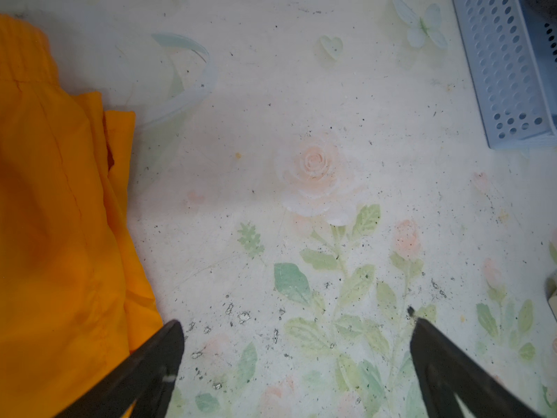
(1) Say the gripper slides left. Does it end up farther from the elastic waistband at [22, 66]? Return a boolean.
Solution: false
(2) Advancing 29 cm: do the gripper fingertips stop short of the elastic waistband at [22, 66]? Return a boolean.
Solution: false
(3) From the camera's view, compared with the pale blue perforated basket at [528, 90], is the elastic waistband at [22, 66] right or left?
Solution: left
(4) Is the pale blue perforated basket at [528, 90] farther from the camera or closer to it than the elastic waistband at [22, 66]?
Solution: farther
